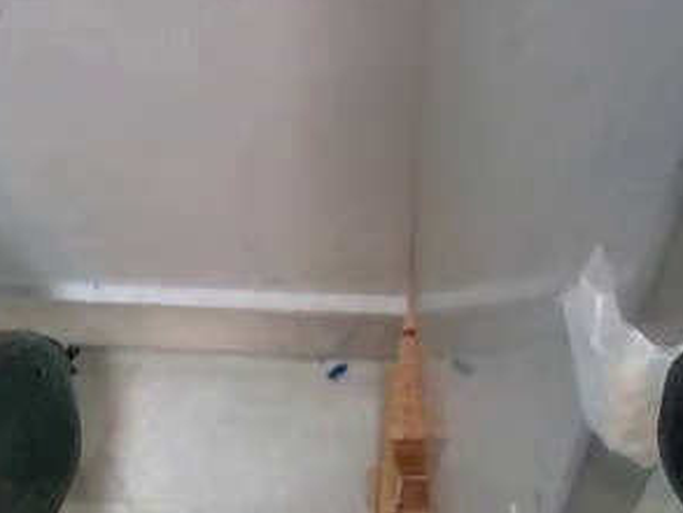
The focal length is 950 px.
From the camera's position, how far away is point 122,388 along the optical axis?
922mm

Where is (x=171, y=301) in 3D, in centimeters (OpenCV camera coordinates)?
(-16.0, 4.3, 89.0)

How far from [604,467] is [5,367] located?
0.149m

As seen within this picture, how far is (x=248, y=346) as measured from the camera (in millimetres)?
928

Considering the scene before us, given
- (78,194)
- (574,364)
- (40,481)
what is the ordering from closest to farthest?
(40,481) < (574,364) < (78,194)

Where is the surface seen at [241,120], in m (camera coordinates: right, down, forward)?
(-0.077, -0.102, 0.729)

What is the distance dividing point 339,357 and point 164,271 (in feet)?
0.630

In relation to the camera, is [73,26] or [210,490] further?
[210,490]

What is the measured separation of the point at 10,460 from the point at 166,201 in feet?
2.401

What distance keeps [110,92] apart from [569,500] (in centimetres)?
57.2

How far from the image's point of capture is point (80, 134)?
74.7 centimetres

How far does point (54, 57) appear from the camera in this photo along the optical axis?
2.271 feet

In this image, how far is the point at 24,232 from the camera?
83.6 cm

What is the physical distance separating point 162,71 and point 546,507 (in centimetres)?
53.5

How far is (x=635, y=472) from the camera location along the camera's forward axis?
0.199 metres

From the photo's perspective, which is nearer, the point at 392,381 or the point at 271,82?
the point at 271,82

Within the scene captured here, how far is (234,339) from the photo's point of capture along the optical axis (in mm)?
924

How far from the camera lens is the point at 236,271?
86.3cm

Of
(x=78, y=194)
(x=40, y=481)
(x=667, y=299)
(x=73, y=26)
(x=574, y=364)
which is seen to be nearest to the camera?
(x=40, y=481)

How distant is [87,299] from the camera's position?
89.6 cm

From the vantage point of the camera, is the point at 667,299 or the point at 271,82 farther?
the point at 271,82

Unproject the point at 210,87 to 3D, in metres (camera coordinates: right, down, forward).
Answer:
(-0.096, -0.123, 0.707)

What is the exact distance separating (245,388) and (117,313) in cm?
14.3
